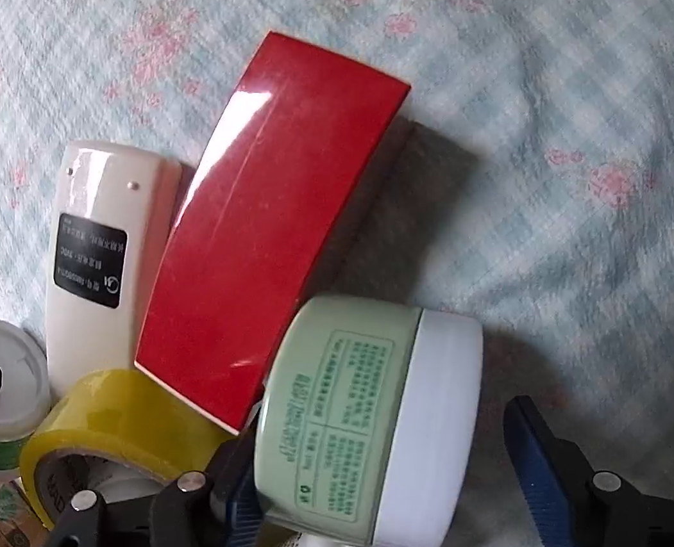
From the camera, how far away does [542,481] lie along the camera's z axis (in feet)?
0.23

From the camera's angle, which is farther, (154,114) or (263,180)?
(154,114)

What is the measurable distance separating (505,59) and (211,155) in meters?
0.09

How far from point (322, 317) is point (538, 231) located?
0.07m

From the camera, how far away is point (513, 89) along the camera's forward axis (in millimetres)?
106

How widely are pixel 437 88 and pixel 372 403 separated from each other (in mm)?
95

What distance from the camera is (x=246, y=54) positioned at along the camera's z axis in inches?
4.93

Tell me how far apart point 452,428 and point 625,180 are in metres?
0.10

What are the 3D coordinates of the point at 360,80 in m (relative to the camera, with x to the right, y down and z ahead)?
(0.004, -0.045, 0.085)

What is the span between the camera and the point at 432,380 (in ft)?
0.25

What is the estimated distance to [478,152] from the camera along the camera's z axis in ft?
0.37

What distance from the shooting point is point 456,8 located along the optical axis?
0.345 feet

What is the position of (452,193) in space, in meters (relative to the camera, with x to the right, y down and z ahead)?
(0.035, -0.025, 0.116)

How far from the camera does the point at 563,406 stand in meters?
0.12

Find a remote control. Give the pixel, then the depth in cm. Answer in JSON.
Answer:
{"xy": [101, 256], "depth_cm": 11.4}

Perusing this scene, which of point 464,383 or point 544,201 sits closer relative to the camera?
point 464,383

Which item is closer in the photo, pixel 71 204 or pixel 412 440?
pixel 412 440

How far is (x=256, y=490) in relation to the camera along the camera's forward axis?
0.08m
